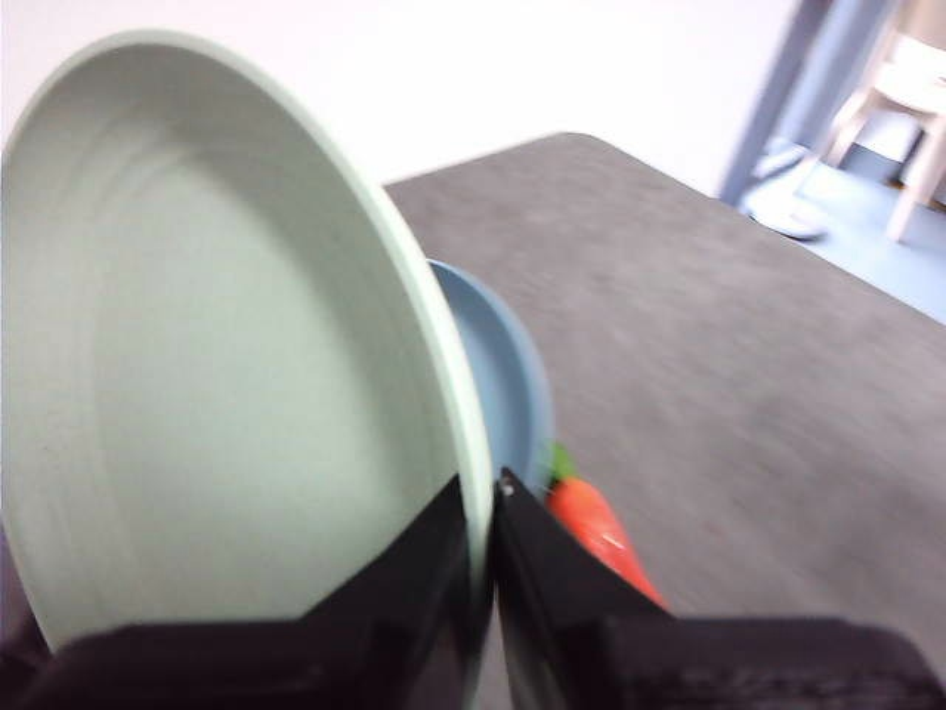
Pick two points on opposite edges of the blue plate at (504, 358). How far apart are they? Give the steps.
Real size ≈ 12.3 cm
Opposite edges: (475, 278), (541, 496)
Size in the image = √((541 − 475)² + (496 − 278)²) = 228 px
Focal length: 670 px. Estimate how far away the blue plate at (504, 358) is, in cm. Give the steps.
Distance from the camera = focal length × real size / size in the image = 670 × 12.3 / 228 = 36.1 cm
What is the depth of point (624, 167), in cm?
95.1
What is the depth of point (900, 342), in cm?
72.3
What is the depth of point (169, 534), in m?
0.199
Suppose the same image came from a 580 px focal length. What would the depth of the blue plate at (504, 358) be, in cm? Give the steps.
Distance from the camera = focal length × real size / size in the image = 580 × 12.3 / 228 = 31.3 cm
